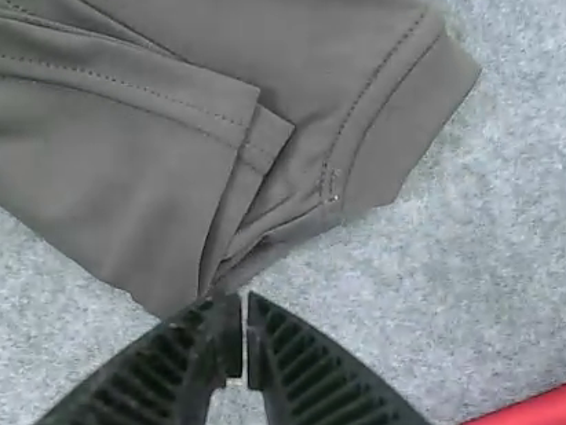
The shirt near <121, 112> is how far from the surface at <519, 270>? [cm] About 15.5 centimetres
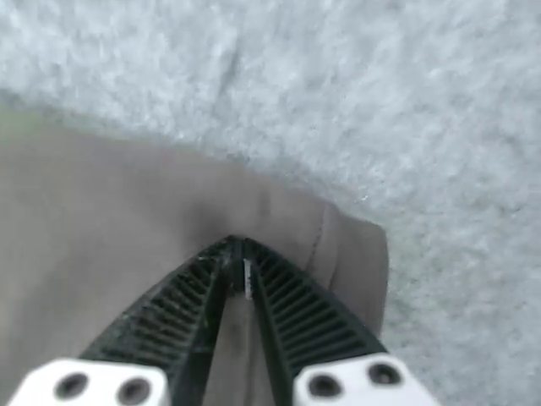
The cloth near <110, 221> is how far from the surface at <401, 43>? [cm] About 10.2 centimetres
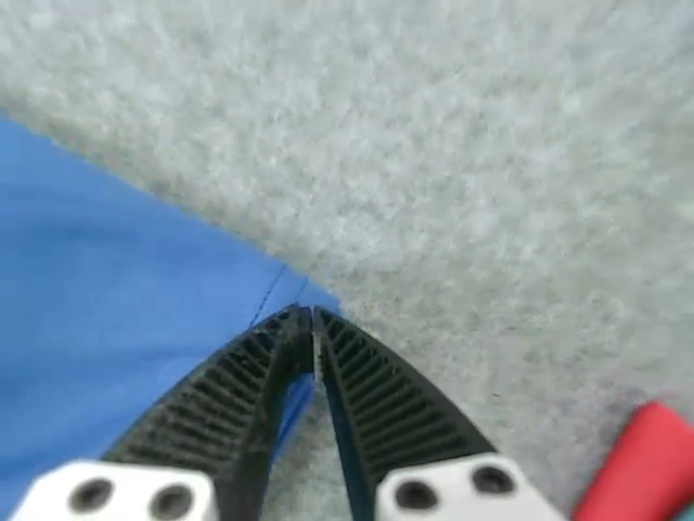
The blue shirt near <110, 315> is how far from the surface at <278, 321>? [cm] About 5.3 centimetres
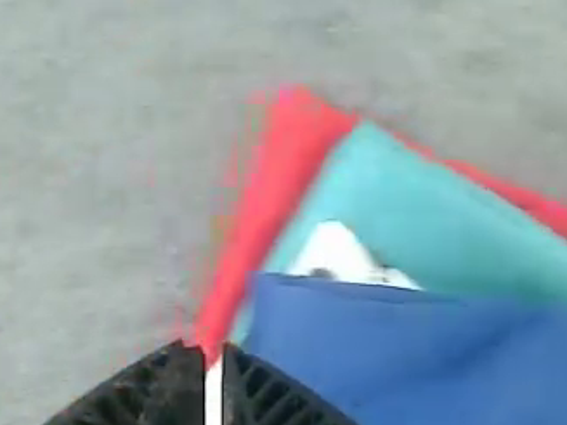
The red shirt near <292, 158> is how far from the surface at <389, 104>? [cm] About 4.7 centimetres
